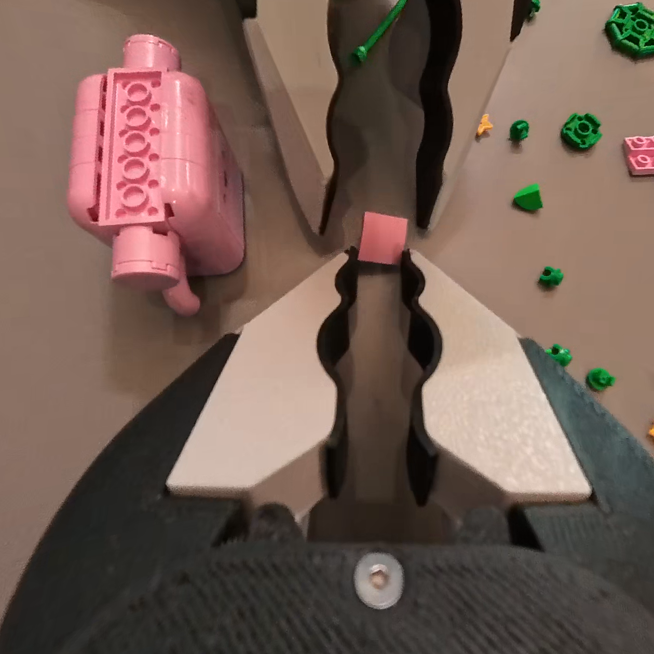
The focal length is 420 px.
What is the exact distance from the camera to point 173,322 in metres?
0.155

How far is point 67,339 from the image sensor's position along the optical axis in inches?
6.16

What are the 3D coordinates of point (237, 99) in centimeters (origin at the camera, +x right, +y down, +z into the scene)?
(-3.6, -9.5, 17.1)

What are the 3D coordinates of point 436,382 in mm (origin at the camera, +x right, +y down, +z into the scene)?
(22, 10, 81)

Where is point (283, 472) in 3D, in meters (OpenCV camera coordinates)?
(-0.006, 0.022, 0.070)

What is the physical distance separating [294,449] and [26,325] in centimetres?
13.0

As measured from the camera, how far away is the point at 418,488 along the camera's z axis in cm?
13.6

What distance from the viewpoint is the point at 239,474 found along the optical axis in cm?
7.0

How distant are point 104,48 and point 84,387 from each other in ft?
0.456

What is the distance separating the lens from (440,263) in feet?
0.502

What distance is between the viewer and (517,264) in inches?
5.94

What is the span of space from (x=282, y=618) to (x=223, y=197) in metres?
0.115

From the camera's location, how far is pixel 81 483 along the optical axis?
0.072 m

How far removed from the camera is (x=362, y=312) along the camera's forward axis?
5.96 inches

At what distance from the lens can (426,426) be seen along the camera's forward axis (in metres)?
0.074
